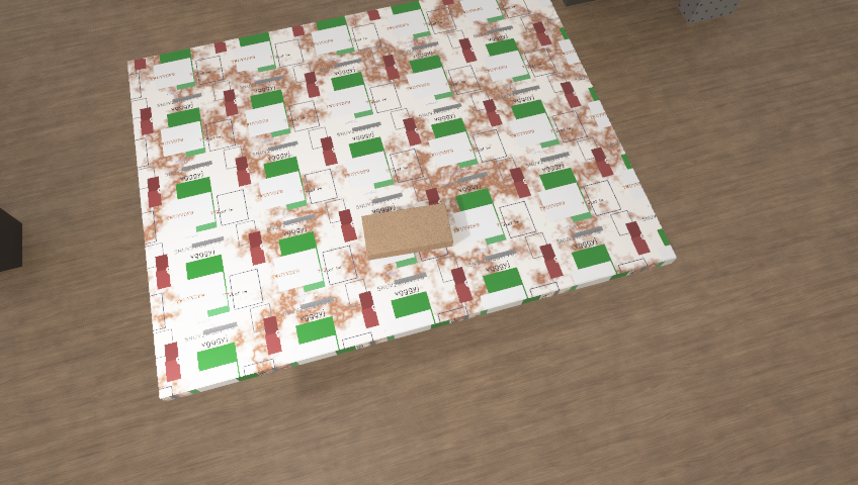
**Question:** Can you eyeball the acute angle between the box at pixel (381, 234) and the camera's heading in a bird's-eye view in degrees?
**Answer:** 80

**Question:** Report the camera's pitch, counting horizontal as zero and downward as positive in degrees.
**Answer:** 66

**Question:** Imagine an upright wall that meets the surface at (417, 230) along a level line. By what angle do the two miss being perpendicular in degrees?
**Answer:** 0

